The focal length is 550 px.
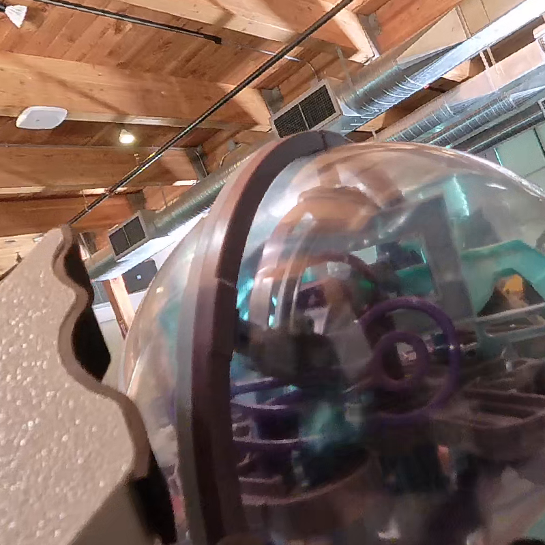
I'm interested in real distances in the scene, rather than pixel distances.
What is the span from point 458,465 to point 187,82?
195.16 inches

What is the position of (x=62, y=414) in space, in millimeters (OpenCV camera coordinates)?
(-28, 20, 85)

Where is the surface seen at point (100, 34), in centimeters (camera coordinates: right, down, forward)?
(-106.0, -156.4, 388.8)

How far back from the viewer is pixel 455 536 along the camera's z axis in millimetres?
114

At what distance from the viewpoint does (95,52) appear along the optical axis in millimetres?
4050

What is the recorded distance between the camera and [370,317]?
12.8 cm

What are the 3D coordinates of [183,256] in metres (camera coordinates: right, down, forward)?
(-0.019, -0.004, 0.140)

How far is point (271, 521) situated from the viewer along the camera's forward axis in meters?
0.115

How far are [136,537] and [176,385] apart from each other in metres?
0.042

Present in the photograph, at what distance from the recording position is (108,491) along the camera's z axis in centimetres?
7.2

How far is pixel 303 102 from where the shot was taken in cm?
438.7

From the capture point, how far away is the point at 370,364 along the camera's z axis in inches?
4.89

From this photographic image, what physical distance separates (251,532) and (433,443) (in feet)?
0.138

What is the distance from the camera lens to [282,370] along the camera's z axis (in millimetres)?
124

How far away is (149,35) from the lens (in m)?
4.017
